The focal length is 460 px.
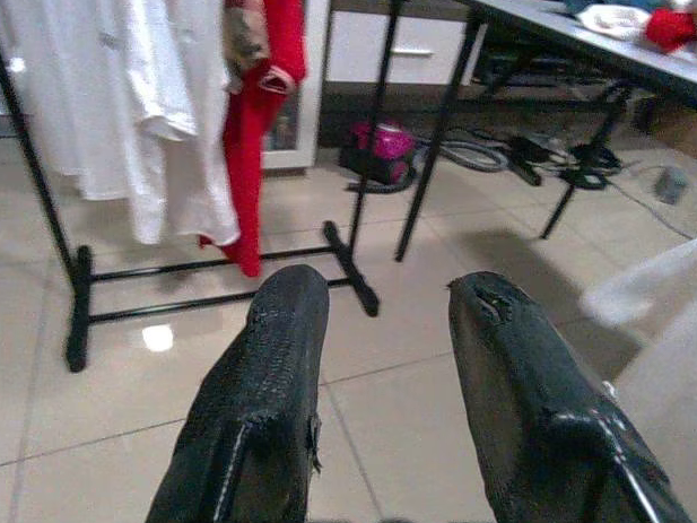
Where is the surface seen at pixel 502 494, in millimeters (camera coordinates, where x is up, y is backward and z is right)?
(-35, -69, 23)

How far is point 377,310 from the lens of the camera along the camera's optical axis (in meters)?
1.14

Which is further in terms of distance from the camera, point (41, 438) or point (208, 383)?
point (41, 438)

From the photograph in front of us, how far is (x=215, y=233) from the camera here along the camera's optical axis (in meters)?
0.94

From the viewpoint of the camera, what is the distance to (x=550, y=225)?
1448 mm

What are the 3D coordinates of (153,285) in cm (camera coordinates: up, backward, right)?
(-5.8, -111.4, -47.3)

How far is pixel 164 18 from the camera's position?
0.69m

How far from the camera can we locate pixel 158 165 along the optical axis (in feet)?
2.63

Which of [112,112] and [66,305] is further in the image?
[66,305]

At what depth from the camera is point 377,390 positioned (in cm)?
96.4

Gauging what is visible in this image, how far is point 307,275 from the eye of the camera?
0.313 ft

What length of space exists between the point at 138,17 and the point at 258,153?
0.29m

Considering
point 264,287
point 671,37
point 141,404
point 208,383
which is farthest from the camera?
point 141,404

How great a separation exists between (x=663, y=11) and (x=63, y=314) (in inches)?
48.39

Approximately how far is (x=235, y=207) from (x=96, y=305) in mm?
414

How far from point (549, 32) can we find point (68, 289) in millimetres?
1104

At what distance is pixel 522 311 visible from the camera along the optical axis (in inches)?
2.96

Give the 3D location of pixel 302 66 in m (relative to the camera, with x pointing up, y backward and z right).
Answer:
(0.314, -0.736, -0.075)

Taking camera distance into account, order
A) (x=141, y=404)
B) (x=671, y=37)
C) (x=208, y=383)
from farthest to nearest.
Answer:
(x=141, y=404) → (x=671, y=37) → (x=208, y=383)

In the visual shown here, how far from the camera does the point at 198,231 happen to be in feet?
3.13

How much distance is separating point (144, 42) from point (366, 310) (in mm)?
733

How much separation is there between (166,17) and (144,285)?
63.7 cm

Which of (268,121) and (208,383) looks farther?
(268,121)
